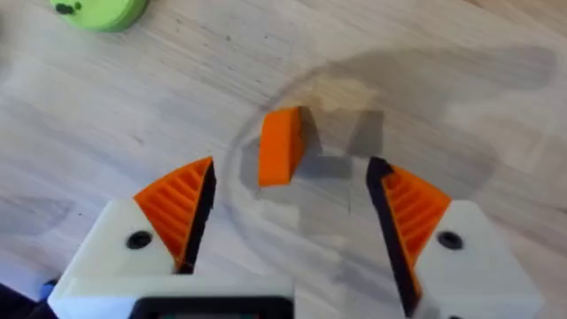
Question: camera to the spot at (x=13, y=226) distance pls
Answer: 13.8 in, roughly.

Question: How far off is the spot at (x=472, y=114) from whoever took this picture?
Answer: It's roughly 9.8 in from the lens.

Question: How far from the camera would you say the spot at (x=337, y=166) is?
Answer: It's about 10.9 in away.

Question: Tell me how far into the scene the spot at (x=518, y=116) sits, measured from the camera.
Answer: Around 9.6 in.

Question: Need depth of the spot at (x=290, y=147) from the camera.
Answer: Roughly 8.3 in from the viewpoint.

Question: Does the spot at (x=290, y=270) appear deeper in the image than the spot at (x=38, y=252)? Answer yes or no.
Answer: No

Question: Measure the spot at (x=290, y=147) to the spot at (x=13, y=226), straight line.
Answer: About 13.4 in apart.

